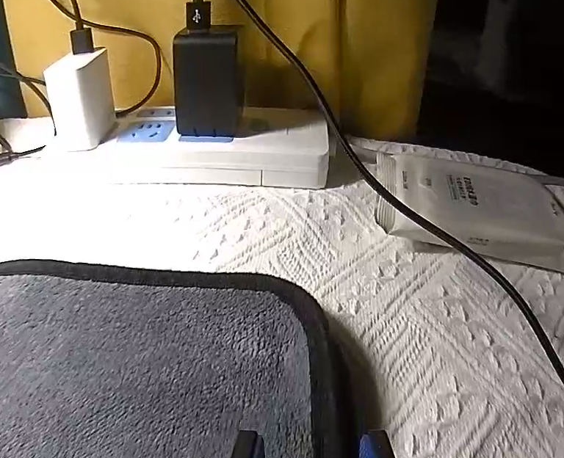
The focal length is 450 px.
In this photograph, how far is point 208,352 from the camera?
16.7cm

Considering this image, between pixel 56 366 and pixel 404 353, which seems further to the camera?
pixel 404 353

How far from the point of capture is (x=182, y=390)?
15.2 centimetres

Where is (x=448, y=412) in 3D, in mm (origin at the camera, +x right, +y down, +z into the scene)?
(66, 70, 159)

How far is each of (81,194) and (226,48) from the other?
0.417 feet

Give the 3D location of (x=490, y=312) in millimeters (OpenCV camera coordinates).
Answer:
(104, 38, 205)

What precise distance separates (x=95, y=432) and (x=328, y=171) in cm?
22.4

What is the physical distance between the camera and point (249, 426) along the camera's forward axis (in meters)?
0.142

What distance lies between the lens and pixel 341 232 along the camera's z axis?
25.3 cm

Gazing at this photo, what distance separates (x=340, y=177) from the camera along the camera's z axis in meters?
0.304

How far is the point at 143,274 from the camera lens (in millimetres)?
200

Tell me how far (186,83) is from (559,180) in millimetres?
294

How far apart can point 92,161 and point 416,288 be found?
0.213 meters

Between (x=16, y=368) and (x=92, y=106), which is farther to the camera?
(x=92, y=106)

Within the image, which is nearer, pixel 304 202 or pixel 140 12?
pixel 304 202

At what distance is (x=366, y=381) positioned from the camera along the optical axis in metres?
0.172

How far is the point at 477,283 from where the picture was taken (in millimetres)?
223
